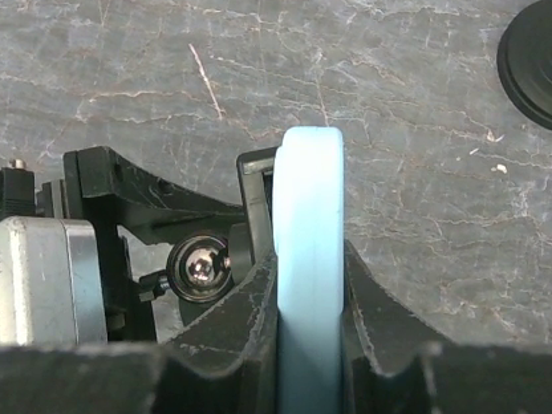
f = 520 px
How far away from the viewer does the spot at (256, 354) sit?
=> Around 7.4 centimeters.
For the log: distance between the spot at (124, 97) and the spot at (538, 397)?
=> I'd say 40.6 centimeters.
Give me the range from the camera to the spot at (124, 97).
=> It's 40.3 centimeters away.
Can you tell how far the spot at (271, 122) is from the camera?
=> Roughly 38.7 centimeters.
